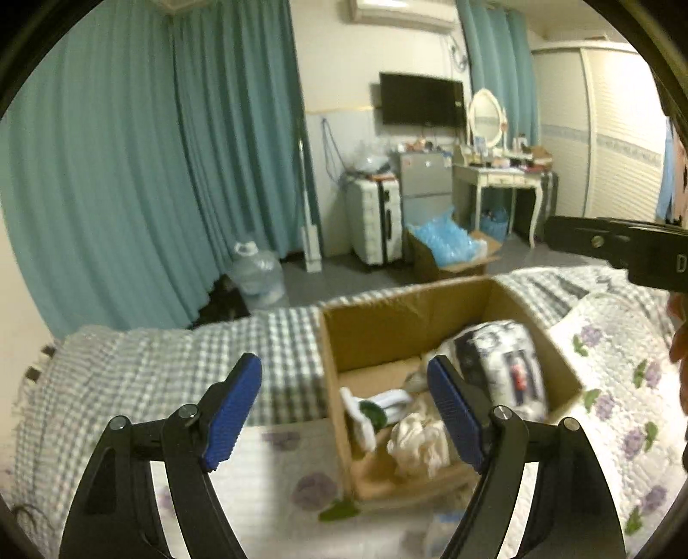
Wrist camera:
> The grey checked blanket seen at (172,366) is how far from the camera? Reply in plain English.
About 34.5 cm from the camera.
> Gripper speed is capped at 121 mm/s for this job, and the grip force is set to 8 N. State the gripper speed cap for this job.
121 mm/s
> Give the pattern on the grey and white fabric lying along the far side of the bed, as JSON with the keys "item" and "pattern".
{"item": "grey and white fabric", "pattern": "checked"}
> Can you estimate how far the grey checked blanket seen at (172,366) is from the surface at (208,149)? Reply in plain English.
Roughly 181.7 cm.
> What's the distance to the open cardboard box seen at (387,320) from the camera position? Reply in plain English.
Its depth is about 28.5 cm.
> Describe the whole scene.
A bedroom is seen from a gripper held over a bed, where an open carton holds several cloth-like items. Across the room are teal curtains, a suitcase, a small grey fridge, a wall-mounted screen and a white dressing table with an oval mirror. A sliding-door wardrobe stands on the right.
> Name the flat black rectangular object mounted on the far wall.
It is a flat-screen television.
